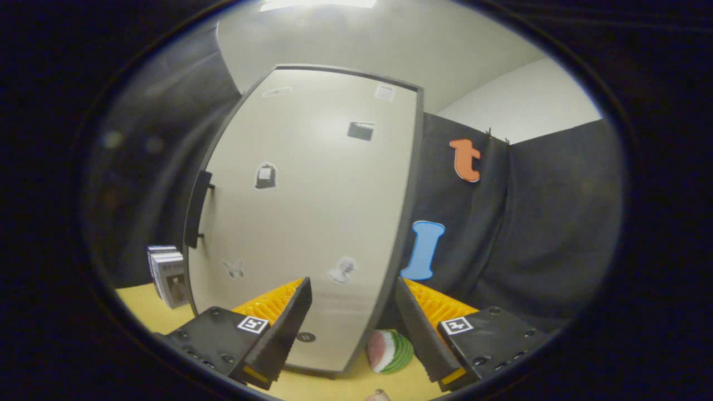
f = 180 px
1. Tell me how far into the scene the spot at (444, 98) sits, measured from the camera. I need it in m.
I'd estimate 1.558 m.
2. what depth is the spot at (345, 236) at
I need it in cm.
The camera is 25.0 cm from the spot at (345, 236).
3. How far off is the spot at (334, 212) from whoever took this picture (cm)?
Estimated at 25.1 cm.
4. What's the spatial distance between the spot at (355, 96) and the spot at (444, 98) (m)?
Approximately 1.989 m.
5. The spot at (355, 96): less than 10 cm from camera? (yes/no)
No.
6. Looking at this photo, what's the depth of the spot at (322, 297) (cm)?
Close to 23.3 cm.
